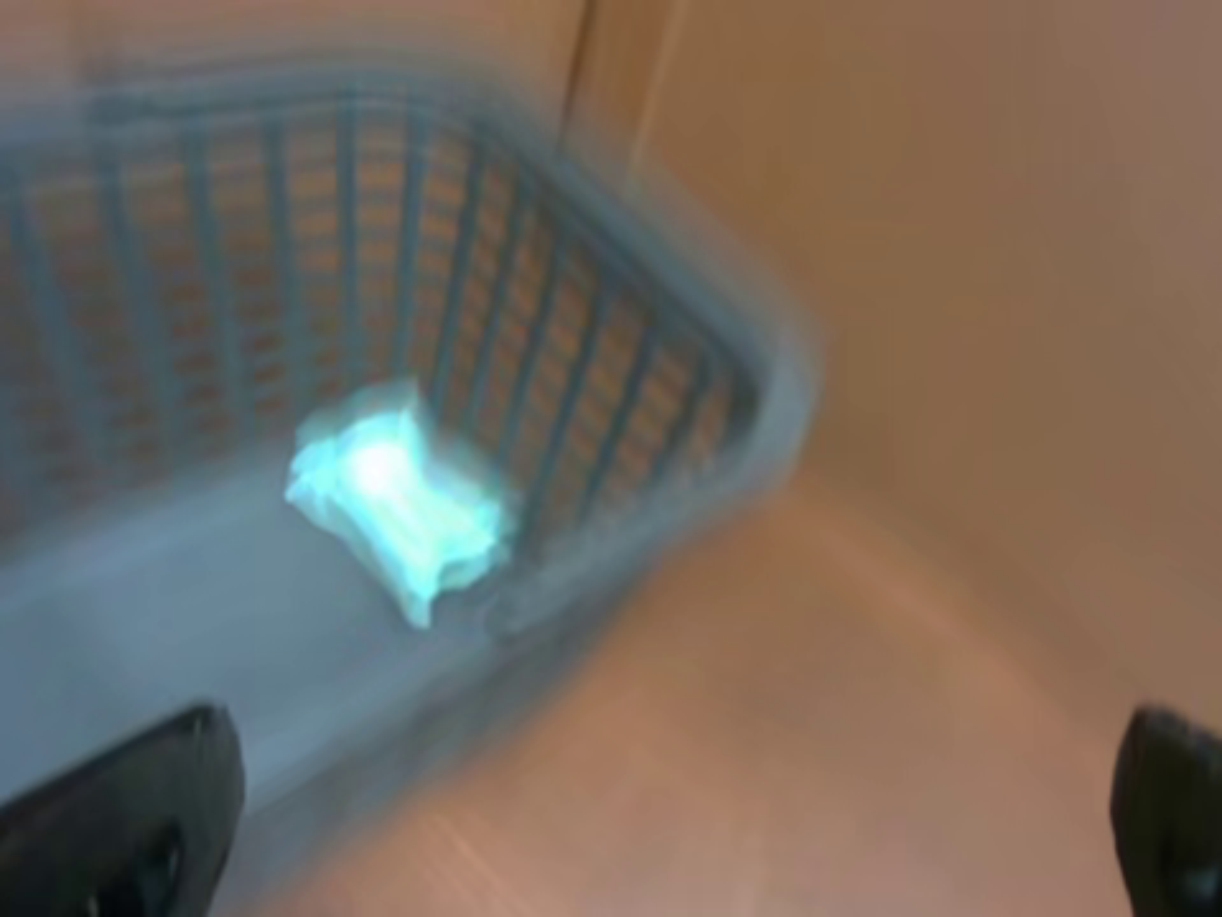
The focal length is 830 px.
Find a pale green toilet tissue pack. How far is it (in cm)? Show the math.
Pixel: (393, 487)
Edges: (320, 411), (481, 577)
Apparent size = √((481 - 320)² + (577 - 411)²) = 231 px
Actual size ≈ 15.0 cm
Depth = focal length · actual size / apparent size = 830 · 15.0 / 231 = 53.9 cm
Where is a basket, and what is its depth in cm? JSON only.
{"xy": [166, 255], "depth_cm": 39.1}
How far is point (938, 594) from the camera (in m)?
0.659
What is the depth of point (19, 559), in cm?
43.3
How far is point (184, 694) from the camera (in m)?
0.426
